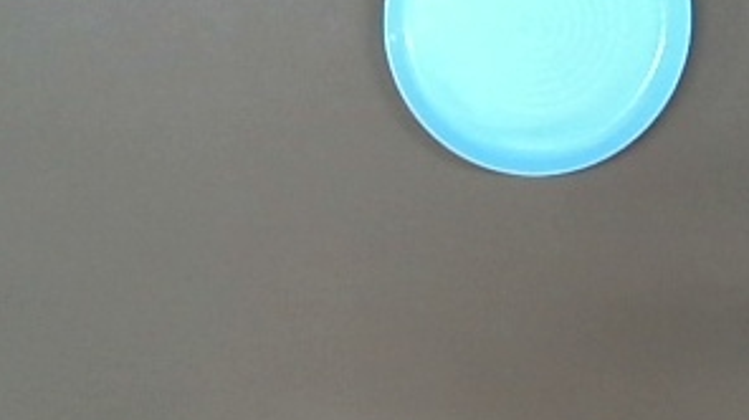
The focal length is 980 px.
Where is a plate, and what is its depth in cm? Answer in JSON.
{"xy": [537, 18], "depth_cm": 60.2}
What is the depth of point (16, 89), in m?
0.63
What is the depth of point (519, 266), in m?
0.64
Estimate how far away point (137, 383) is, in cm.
66.8
